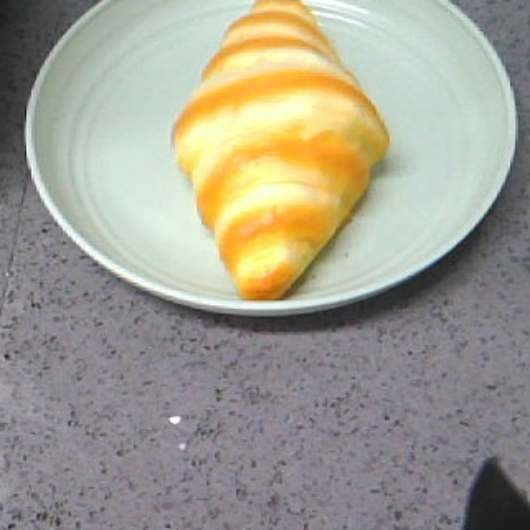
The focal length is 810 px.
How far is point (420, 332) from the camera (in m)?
0.30
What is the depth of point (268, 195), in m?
0.29
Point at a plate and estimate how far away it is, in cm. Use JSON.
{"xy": [116, 80], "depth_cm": 37.2}
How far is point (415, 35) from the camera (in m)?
0.36
